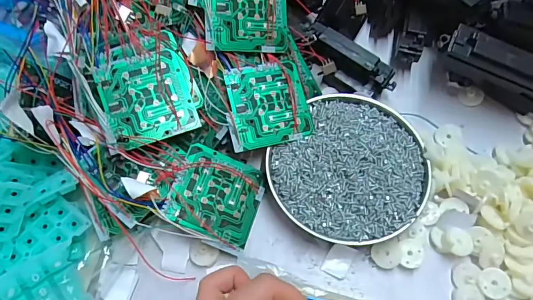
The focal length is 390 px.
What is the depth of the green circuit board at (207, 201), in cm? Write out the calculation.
Edges: (172, 182), (256, 213)
Physical size: about 7.3 cm
Size in pixels = sqrt((256 - 172)^2 + (213 - 182)^2) = 90 px
Depth = focal length * physical size / size in pixels = 390 * 7.3 / 90 = 31.6 cm
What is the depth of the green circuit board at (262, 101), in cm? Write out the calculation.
Edges: (261, 64), (275, 144)
Physical size: about 7.1 cm
Size in pixels = sqrt((275 - 261)^2 + (144 - 64)^2) = 81 px
Depth = focal length * physical size / size in pixels = 390 * 7.1 / 81 = 34.2 cm
